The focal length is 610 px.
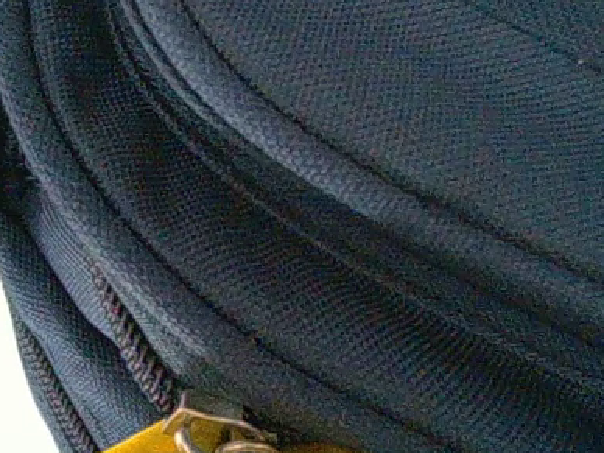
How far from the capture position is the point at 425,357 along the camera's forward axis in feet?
0.27

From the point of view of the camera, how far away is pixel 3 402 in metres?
0.18

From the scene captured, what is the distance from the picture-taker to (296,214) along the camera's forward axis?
85 mm

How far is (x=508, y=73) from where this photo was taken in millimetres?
87

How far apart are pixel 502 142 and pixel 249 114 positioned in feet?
0.11

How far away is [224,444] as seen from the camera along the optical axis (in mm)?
79

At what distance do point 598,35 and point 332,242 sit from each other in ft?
0.16

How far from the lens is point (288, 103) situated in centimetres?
8.0

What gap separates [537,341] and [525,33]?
0.141 feet

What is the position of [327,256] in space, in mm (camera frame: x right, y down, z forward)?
(3, 4, 86)

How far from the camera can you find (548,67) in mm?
89

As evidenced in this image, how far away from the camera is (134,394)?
0.10m

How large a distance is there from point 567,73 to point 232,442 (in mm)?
68

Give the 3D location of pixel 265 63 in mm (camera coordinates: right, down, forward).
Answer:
(-5, -22, 81)

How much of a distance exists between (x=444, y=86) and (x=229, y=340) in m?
0.04

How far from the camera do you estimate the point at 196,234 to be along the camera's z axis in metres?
0.08

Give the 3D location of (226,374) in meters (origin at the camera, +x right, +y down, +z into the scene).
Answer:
(-0.010, 0.019, 0.076)
